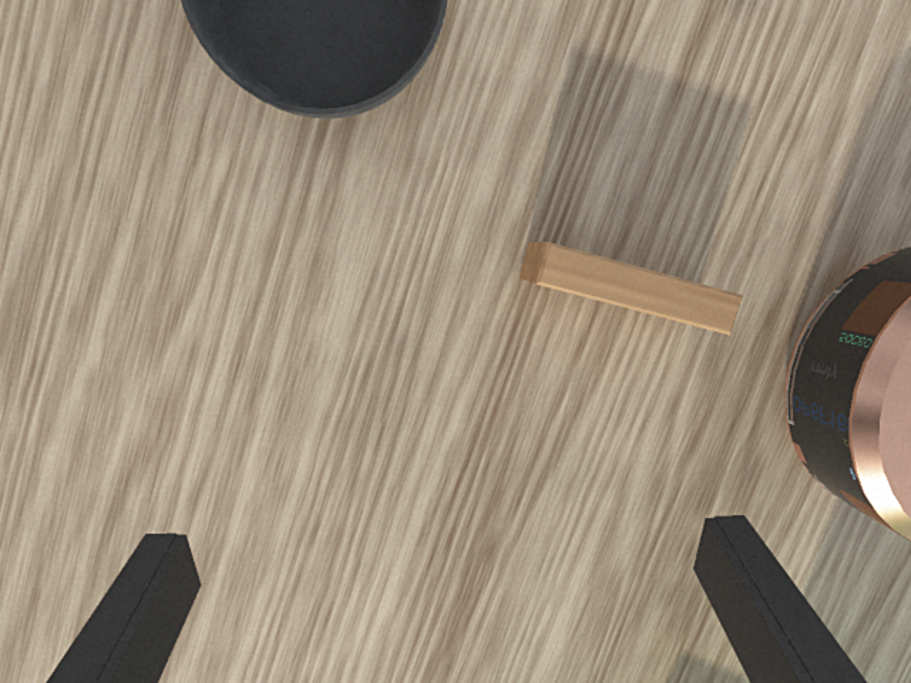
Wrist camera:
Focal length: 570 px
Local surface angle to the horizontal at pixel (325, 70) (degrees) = 0
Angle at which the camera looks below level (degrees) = 79
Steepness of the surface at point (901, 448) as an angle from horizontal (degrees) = 0
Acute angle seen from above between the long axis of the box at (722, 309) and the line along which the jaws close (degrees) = 16
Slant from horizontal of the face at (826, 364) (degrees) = 90
